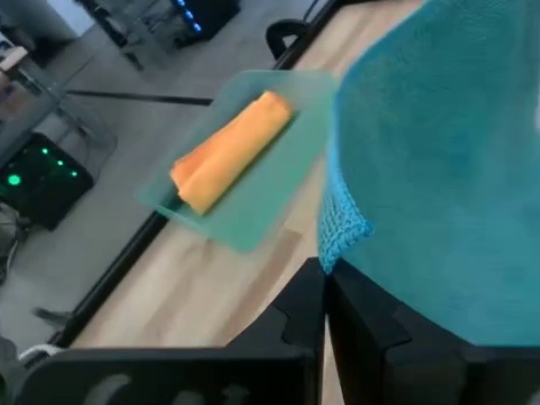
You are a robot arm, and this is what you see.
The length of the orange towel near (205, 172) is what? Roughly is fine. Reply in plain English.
In the real world, the longest dimension of the orange towel near (205, 172) is about 20 centimeters.
